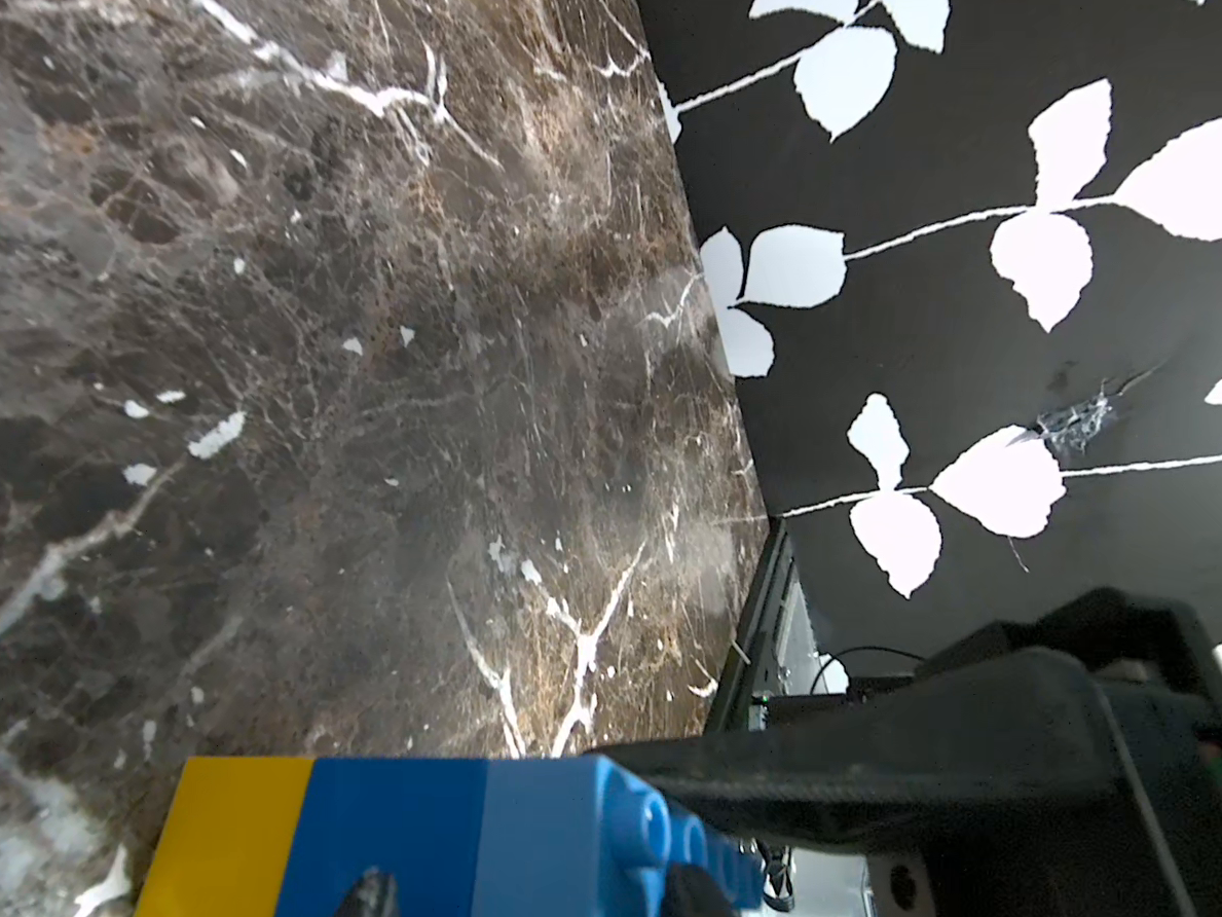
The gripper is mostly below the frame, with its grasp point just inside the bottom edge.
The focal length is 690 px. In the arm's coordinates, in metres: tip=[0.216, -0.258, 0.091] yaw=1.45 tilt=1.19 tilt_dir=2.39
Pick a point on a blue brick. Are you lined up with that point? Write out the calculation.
Blue brick: pixel (392, 823)
Going straight down, the gripper lands at: (517, 896)
Gap right in the image ~ -0.003 m
Gap up in the image ~ 0.009 m
Image right, in the arm's axes = (cos(yaw), sin(yaw)) = (cos(1.45), sin(1.45)) = (0.121, 0.993)
Image up, in the arm's axes = (-sin(yaw), cos(yaw)) = (-0.993, 0.121)
Move = gap right * image right + gap up * image up = -0.003 * (0.121, 0.993) + 0.009 * (-0.993, 0.121) = (-0.009, -0.002) m
New position = tip + move = (0.216, -0.258) + (-0.009, -0.002) = (0.207, -0.260) m
Length of the move = sqrt((-0.009)**2 + (-0.002)**2) = 0.009 m
Lined up (within 0.02 m)? 0.009 < 0.02, so yes
